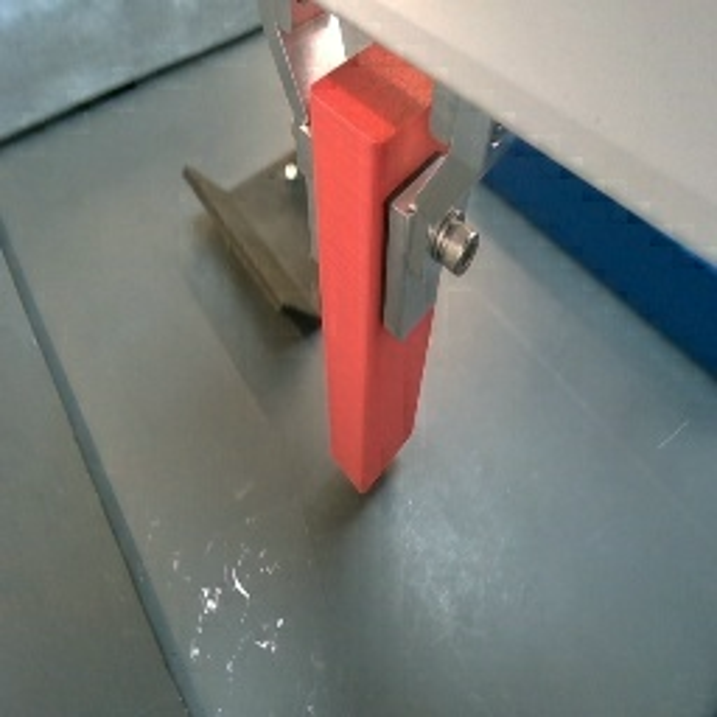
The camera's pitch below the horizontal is 56°.
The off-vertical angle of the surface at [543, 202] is 2°.
